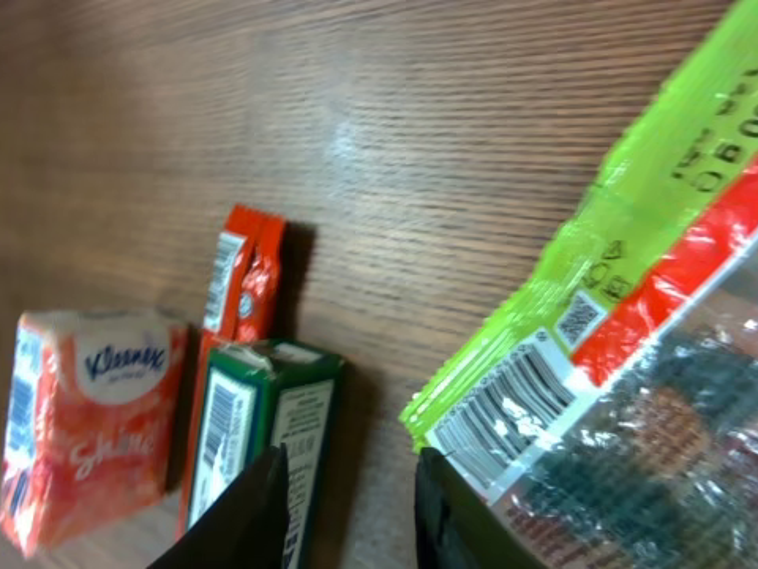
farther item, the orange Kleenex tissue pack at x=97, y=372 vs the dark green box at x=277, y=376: the orange Kleenex tissue pack
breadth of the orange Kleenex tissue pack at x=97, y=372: 53 millimeters
